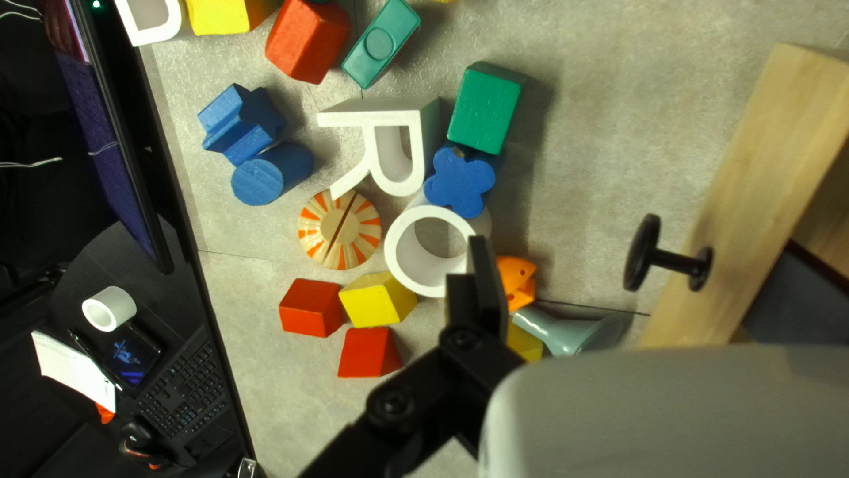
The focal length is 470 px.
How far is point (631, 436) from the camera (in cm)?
6.7
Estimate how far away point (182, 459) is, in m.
0.97
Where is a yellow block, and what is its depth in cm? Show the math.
Position in the image: (378, 301)
Endpoints: (366, 274), (391, 323)
Size in the image = √((391 - 366)² + (323 - 274)²) = 55 px
Actual size ≈ 4.0 cm
Distance from the camera = focal length · actual size / size in the image = 470 · 4.0 / 55 = 34.2 cm
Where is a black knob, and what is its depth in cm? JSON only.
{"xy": [652, 256], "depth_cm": 17.1}
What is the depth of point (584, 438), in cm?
6.8
